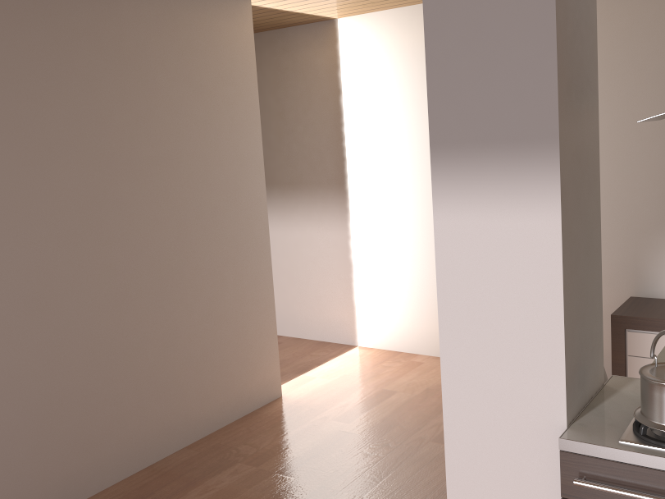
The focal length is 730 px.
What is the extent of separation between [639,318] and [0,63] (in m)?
3.70

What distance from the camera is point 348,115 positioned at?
5.85m

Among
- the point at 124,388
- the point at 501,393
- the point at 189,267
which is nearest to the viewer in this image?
the point at 501,393

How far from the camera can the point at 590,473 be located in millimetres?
2031

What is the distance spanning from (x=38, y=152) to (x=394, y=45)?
2965 mm

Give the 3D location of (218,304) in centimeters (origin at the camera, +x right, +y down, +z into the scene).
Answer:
(-71, 35, 457)

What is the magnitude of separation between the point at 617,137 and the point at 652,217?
564mm

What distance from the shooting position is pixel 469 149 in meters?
2.16

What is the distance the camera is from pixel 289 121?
244 inches

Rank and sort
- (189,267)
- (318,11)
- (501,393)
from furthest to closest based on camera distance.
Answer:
1. (318,11)
2. (189,267)
3. (501,393)

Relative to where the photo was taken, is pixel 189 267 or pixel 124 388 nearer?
pixel 124 388

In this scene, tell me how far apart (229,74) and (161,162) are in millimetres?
810

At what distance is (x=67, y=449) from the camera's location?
3.72m

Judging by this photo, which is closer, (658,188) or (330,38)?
(658,188)

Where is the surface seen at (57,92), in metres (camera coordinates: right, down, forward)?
(-1.36, -0.78, 3.58)

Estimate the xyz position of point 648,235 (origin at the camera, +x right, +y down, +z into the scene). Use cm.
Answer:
(204, -9, 470)

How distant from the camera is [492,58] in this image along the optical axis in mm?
2068

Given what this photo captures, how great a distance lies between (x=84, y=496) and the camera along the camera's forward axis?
3816 mm

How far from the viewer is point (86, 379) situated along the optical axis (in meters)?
3.79

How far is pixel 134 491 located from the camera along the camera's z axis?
388 centimetres

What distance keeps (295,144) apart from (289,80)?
0.54 metres

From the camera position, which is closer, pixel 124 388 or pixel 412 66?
pixel 124 388

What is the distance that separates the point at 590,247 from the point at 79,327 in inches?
102
